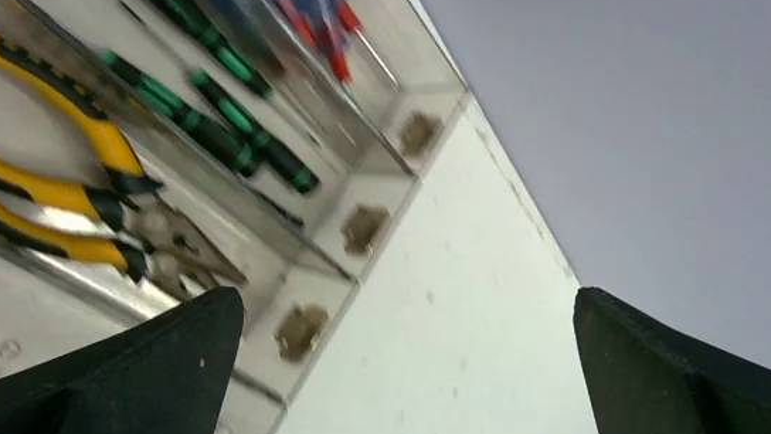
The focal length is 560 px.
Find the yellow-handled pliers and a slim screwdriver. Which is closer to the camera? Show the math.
Yellow-handled pliers: pixel (173, 250), depth: about 29.5 cm
Slim screwdriver: pixel (277, 153), depth: about 33.2 cm
Depths: 29.5 < 33.2
Closer: yellow-handled pliers
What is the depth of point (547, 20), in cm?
38.6
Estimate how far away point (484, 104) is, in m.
0.492
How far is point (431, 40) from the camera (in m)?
0.434
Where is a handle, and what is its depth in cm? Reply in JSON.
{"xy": [53, 85], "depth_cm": 23.5}
